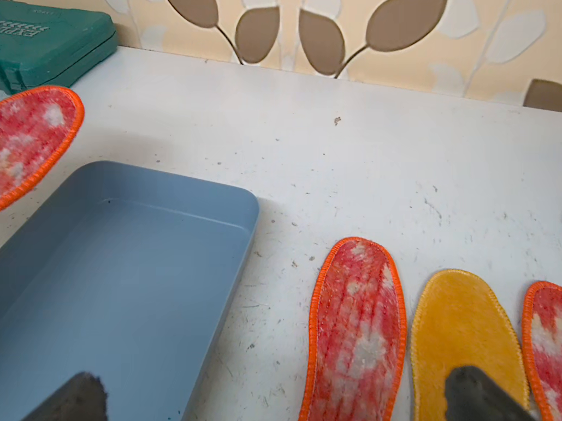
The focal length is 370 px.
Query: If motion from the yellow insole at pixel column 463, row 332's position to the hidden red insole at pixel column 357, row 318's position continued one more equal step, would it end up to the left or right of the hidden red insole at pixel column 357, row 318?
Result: left
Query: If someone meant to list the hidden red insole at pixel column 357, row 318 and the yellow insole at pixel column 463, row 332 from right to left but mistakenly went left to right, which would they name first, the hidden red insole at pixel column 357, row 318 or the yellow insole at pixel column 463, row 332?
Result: the hidden red insole
